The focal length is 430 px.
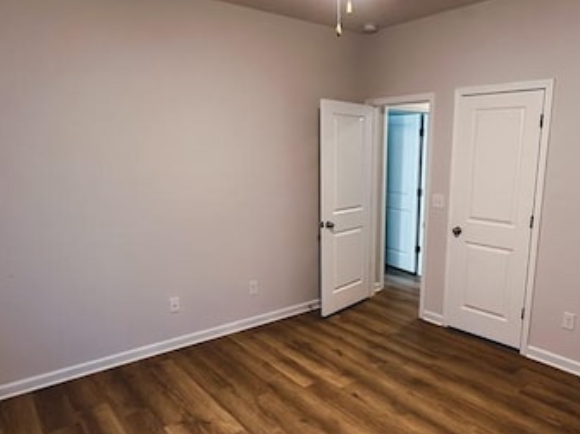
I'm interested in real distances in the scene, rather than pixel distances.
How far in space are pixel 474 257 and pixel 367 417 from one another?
1.64 meters

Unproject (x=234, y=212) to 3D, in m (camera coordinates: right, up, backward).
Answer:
(-0.41, 0.02, -3.64)

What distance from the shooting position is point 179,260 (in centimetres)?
344

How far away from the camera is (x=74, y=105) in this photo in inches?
116

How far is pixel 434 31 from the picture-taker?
11.3 feet

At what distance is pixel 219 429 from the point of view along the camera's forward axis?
2404 mm

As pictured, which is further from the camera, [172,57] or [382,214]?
[382,214]

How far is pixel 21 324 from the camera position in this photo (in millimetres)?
2922

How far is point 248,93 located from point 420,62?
57.4 inches

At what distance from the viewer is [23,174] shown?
2.84 m

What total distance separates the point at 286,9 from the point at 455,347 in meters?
2.96

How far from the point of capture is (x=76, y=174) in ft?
9.81

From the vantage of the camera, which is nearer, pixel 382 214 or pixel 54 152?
pixel 54 152

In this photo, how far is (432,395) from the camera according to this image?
2551 millimetres

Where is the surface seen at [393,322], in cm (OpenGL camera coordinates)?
(96, -97, -374)

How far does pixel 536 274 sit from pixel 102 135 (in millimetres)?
3117

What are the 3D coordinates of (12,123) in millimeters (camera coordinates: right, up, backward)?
(-1536, 518, -2794)

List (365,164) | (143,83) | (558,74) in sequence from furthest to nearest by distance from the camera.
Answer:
1. (365,164)
2. (143,83)
3. (558,74)

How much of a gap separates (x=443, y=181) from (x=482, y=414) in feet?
6.21

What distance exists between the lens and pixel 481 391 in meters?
2.54

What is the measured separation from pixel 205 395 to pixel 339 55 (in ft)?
10.1

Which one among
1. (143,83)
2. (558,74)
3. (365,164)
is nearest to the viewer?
(558,74)
